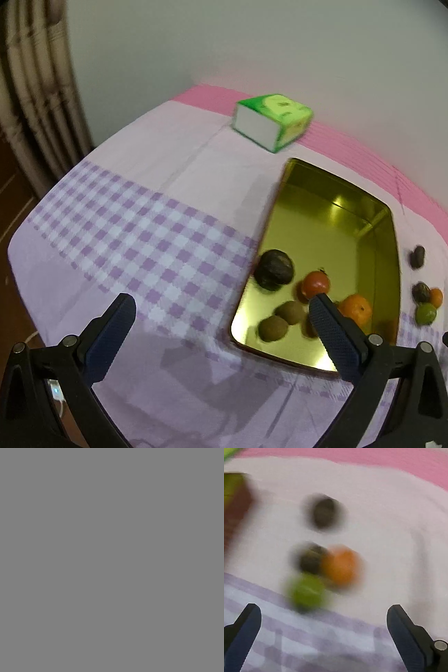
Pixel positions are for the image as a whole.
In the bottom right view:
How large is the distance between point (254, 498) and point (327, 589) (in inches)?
6.77

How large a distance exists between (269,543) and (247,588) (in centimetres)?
5.9

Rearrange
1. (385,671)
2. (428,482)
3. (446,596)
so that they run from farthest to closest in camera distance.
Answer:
(428,482), (446,596), (385,671)

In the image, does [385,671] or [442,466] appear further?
[442,466]

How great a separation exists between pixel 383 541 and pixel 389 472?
0.138 meters

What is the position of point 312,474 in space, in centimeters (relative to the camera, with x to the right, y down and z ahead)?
(-3.4, -13.3, 27.2)

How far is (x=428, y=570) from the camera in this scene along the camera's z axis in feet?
0.636

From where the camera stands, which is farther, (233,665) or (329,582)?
(329,582)

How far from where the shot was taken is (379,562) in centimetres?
20.1

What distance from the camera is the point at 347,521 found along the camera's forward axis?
226mm

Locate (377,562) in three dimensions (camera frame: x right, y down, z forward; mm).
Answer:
(45, 3, 201)

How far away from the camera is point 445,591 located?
183mm

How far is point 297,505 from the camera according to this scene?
0.784 feet

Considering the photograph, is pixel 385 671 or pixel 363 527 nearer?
pixel 385 671

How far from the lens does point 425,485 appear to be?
26.5cm

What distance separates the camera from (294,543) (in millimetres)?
212

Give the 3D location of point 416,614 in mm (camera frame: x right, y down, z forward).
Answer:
(80, 54, 171)

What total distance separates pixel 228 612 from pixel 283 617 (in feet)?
0.202

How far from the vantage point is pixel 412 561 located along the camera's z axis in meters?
0.198

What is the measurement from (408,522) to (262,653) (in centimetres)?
22.2

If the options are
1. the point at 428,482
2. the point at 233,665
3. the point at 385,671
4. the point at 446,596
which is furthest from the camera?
the point at 428,482

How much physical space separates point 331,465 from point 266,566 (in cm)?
19.8

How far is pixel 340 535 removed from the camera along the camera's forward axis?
0.217m
